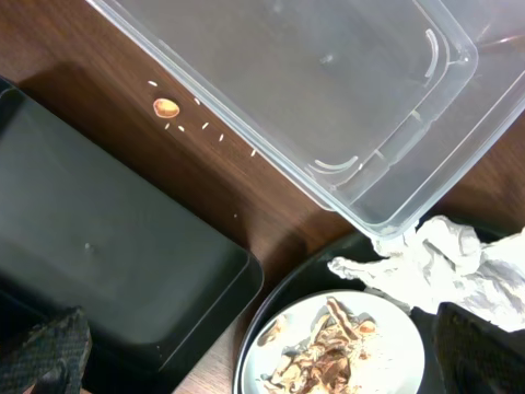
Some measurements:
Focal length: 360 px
- Ignoring left-right and up-down, how far ahead of the fingers along the tool axis is the round black tray at (311, 279) (inches)?
- 8.0 in.
- Is the white tissue at (440, 268) inside 20 in of the manipulator's finger tips?
- Yes.
- how far is the plate at (400, 372) in front of gripper along the direction its pointing
In inches, please.
- 7.3 in.
